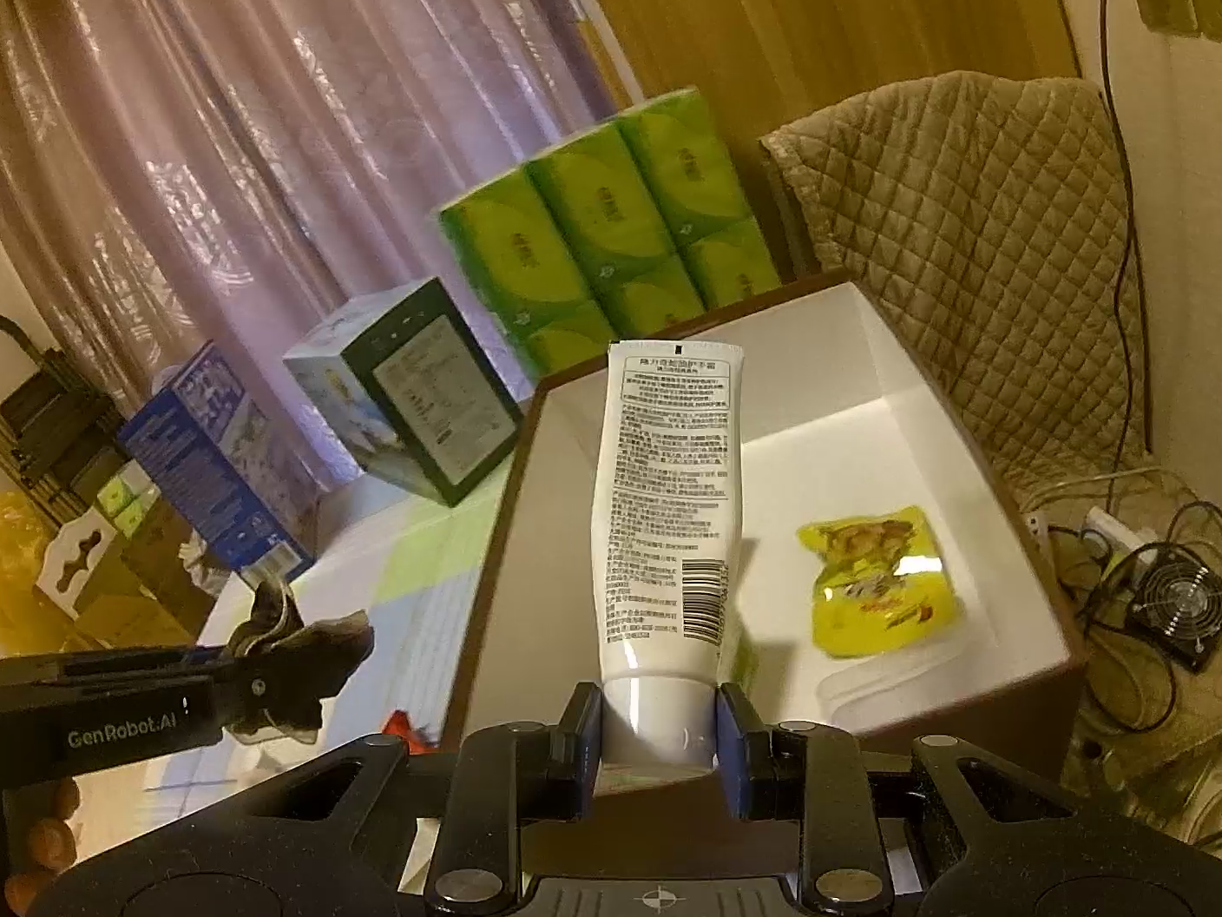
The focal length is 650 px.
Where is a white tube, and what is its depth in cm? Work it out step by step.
Position in the image: (666, 504)
Endpoints: (661, 763), (670, 341)
Span in the image = sqrt((670 - 661)^2 + (763 - 341)^2) = 422 px
True span: about 9.3 cm
Distance from the camera = focal length * true span / span in the image = 650 * 9.3 / 422 = 14.3 cm
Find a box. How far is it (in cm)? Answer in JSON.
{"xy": [204, 441], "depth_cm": 57.6}
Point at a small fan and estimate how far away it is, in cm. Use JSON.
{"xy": [1182, 606], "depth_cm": 52.0}
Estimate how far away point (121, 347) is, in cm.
143.1
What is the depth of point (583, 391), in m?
0.48
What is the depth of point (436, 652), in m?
0.50
